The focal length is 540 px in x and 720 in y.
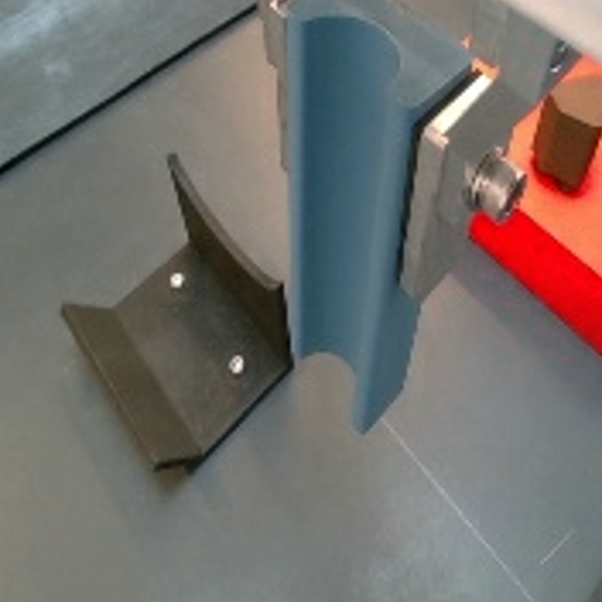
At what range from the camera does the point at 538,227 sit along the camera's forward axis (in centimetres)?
36.3

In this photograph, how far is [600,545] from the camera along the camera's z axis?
31.2 cm

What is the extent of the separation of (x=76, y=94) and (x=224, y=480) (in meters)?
0.323

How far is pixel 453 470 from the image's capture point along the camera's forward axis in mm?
340

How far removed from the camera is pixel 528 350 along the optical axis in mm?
374

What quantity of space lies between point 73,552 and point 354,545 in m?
0.173

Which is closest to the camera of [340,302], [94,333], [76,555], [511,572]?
[340,302]

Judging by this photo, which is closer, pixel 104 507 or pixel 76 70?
pixel 104 507

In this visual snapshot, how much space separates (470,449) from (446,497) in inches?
1.20

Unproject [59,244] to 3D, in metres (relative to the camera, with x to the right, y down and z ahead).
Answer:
(-0.196, -0.034, 0.448)

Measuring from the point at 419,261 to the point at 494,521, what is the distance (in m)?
0.240

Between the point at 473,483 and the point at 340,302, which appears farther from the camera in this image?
the point at 473,483

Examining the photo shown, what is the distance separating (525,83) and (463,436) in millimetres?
281

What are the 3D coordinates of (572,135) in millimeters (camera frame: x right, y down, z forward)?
(179, -82, 342)

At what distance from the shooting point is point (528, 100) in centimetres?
9.7

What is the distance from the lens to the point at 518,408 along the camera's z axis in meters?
0.355

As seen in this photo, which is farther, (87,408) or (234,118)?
(234,118)

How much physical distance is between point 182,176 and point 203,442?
0.139m

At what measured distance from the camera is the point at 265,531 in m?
0.332

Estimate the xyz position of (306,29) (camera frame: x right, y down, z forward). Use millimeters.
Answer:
(1, -46, 121)

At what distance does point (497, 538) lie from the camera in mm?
318

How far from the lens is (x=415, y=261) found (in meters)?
0.132

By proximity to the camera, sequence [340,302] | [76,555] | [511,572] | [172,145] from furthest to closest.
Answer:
[172,145], [76,555], [511,572], [340,302]
